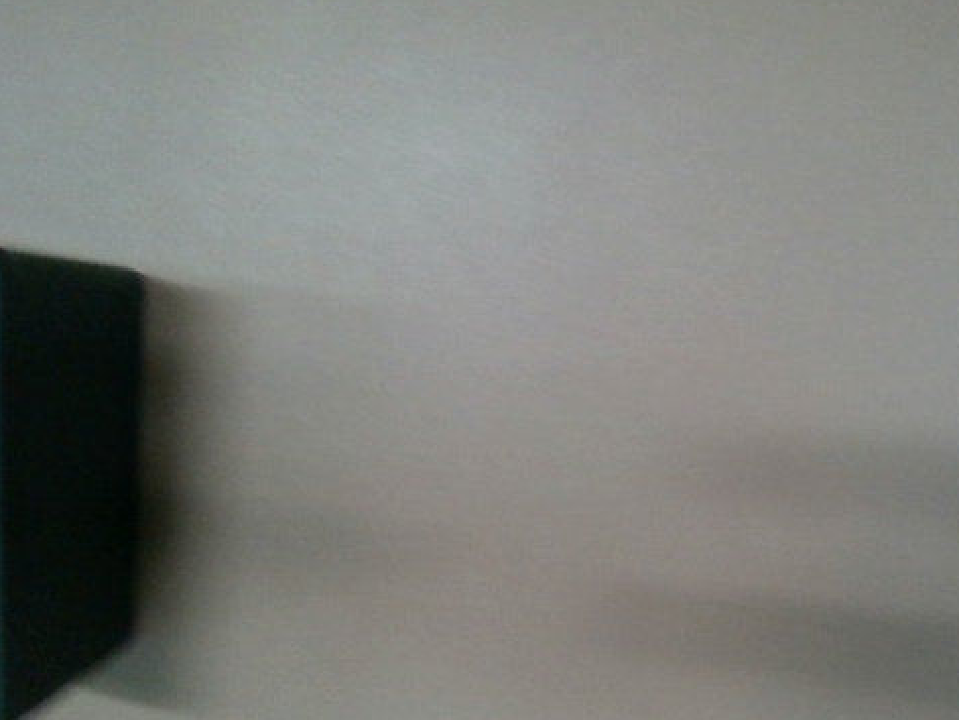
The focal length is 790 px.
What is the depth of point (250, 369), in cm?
41.0
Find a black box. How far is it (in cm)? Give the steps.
Position in the image: (27, 338)
Edge pixels: (29, 255), (29, 708)
Apparent size = 708 - 255 = 453 px
Physical size ≈ 21.1 cm
Distance from the camera = focal length · physical size / apparent size = 790 · 21.1 / 453 = 36.8 cm
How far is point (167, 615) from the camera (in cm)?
44.9
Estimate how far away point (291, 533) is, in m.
0.424
